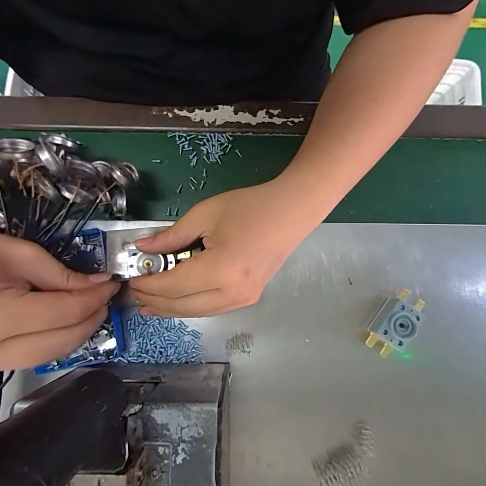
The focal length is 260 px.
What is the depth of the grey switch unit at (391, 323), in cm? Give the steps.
Endpoints: (421, 299), (381, 356)
Real span: about 6.0 cm
Span in the image = sqrt((421 - 381)^2 + (356 - 299)^2) = 70 px
Distance from the camera = focal length * real span / span in the image = 260 * 6.0 / 70 = 22.3 cm
